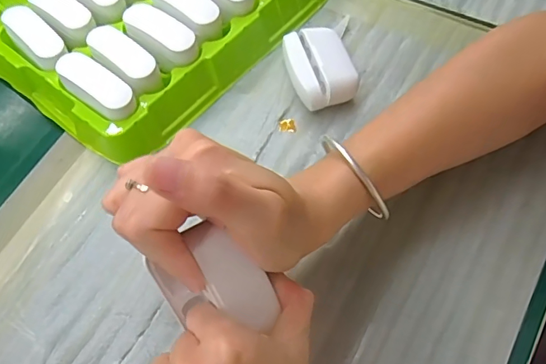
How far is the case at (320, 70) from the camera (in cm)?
32.8
